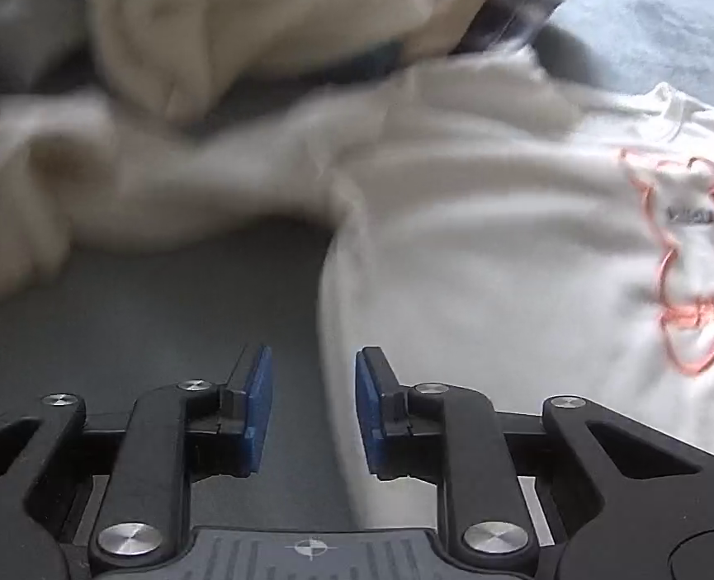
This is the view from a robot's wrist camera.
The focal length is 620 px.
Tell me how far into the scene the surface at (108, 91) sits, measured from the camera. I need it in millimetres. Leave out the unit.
352

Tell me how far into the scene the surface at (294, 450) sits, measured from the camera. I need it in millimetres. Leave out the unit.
261

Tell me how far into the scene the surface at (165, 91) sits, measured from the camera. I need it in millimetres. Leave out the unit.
344

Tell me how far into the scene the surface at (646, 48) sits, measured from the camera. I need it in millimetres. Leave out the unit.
576

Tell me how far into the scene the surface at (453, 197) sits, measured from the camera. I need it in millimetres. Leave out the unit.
368

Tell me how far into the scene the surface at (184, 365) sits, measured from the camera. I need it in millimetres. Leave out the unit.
272

